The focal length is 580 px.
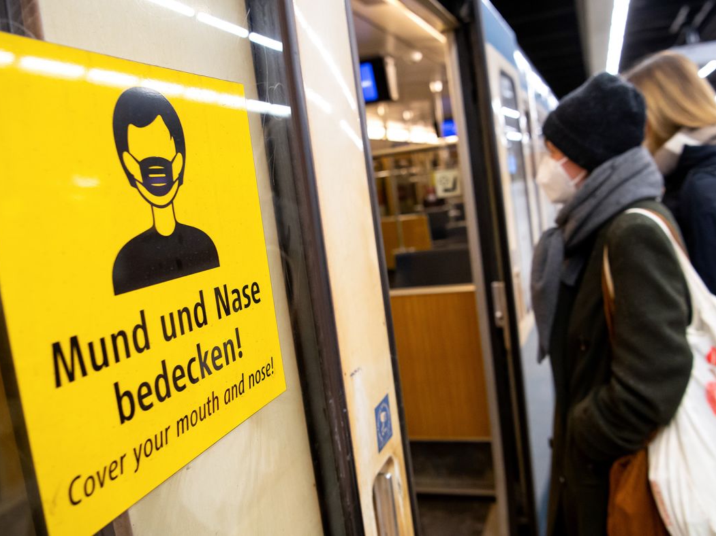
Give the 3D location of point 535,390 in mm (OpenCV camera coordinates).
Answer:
(785, 542, 2551)

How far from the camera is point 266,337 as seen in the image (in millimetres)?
704

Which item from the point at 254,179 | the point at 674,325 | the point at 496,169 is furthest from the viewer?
the point at 496,169

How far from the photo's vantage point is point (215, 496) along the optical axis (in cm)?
63

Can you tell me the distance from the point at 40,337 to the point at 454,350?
285 centimetres

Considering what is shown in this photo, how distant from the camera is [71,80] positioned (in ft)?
1.54

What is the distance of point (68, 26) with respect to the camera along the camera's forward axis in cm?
50

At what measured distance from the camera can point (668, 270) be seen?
1.25m

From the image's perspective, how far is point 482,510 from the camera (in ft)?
9.79

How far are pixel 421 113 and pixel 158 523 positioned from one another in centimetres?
982

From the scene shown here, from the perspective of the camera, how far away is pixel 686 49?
826 cm

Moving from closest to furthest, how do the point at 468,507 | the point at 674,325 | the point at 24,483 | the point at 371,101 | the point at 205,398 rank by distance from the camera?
the point at 24,483 → the point at 205,398 → the point at 674,325 → the point at 468,507 → the point at 371,101

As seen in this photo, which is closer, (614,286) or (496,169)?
(614,286)

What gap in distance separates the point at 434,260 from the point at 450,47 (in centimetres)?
157

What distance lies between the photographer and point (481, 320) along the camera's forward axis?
232cm

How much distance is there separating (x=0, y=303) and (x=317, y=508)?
58cm

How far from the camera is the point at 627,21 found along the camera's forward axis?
10496 millimetres

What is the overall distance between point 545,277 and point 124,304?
130 cm

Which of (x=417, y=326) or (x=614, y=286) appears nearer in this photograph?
(x=614, y=286)

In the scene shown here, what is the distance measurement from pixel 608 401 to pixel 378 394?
61 centimetres

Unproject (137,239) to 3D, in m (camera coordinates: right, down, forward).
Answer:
(-0.19, -0.02, 0.52)

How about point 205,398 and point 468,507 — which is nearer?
point 205,398

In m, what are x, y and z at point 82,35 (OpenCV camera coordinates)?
(-0.24, -0.20, 0.51)
